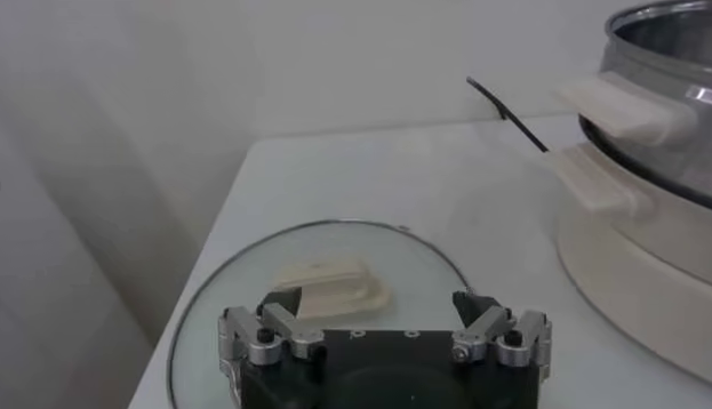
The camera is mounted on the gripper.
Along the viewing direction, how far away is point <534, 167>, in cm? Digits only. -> 53.8
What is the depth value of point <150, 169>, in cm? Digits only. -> 69.2
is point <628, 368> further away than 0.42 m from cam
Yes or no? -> no
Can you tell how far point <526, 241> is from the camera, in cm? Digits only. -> 42.1
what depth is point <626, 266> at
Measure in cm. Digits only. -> 29.5
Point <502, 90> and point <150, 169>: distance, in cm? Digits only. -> 64.4
